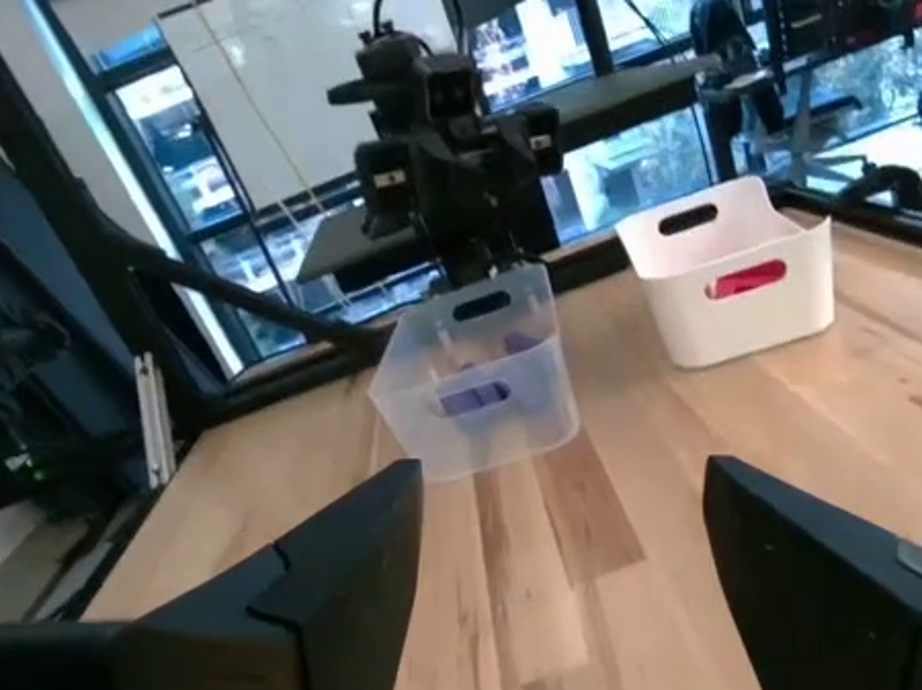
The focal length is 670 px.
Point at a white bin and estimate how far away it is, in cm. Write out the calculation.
Position in the image: (730, 265)
Opposite edges: (648, 301), (828, 236)
Span in the image = √((828 − 648)² + (301 − 236)²) = 191 px
Physical span ≈ 12.8 cm
Distance from the camera = focal length × physical span / span in the image = 670 × 12.8 / 191 = 44.9 cm
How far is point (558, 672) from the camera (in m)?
0.306
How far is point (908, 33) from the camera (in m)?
2.223
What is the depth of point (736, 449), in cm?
40.4
